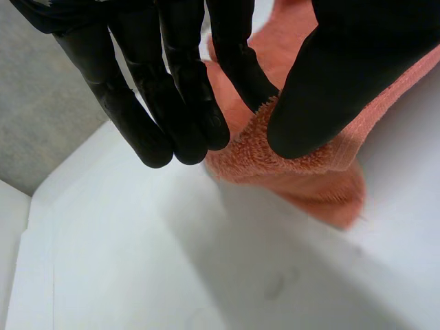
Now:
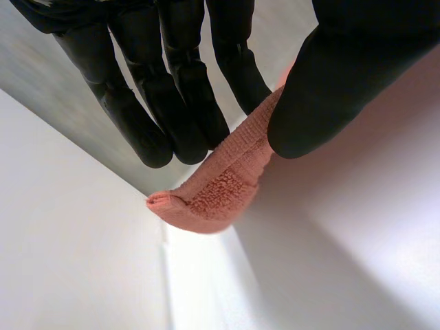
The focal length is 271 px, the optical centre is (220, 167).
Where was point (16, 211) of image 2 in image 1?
out of view
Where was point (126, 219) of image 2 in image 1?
out of view
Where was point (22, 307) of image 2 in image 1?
out of view
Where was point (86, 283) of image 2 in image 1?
out of view
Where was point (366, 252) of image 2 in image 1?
[169, 216]
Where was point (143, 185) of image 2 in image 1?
[7, 174]
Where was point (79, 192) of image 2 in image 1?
out of view
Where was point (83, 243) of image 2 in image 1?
out of view
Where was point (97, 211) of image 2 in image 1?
out of view
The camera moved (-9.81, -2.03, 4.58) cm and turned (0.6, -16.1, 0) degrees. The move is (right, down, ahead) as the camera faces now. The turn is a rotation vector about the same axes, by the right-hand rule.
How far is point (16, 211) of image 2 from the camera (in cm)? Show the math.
Same point in image 1: out of view, so can't triangulate
Depth by eye ≈ 31.4 cm
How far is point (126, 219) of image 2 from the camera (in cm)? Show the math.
Same point in image 1: out of view, so can't triangulate
Depth by eye ≈ 47.4 cm
